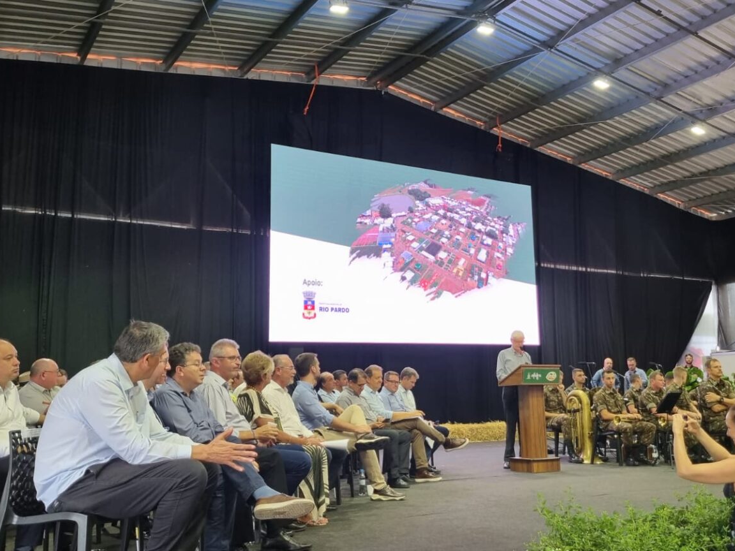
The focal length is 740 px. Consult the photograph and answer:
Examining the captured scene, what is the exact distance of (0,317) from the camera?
806cm

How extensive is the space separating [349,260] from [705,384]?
15.1 ft

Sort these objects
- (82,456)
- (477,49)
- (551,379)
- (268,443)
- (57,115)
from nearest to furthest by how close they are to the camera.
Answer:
(82,456) < (268,443) < (551,379) < (57,115) < (477,49)

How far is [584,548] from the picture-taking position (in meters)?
2.90

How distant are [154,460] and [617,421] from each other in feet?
20.4

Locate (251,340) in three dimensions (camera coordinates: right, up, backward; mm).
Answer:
(-1448, -813, -9366)

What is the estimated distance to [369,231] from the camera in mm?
10121

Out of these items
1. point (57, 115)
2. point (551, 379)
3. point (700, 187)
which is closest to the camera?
point (551, 379)

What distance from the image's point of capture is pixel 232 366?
13.7ft

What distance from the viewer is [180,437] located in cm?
314

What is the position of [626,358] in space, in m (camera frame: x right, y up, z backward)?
(4.69, -1.51, -13.17)

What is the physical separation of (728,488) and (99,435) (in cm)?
233

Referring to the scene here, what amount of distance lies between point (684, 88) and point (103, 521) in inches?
384

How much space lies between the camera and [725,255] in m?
15.5

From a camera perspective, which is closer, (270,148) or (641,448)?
(641,448)

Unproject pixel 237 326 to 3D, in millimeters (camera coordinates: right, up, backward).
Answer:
(-1617, -642, -9335)

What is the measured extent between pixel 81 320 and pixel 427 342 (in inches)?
175

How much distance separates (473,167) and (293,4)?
4512mm

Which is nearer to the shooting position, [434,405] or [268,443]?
[268,443]

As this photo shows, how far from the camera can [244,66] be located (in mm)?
9749

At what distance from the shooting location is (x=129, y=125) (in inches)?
355

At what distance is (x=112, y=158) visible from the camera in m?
8.89
